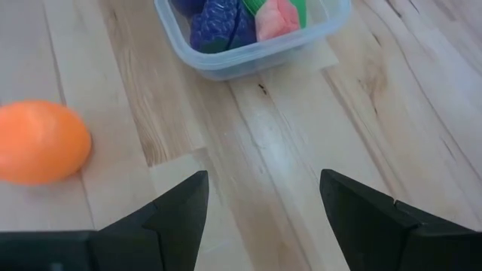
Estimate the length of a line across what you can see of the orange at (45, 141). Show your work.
Real size ≈ 4.9 cm
Opposite edges: (45, 101), (45, 183)
Apparent size = 183 - 101 = 82 px
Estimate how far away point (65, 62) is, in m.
0.195
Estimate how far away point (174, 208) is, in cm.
7.0
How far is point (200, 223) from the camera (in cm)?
9.1
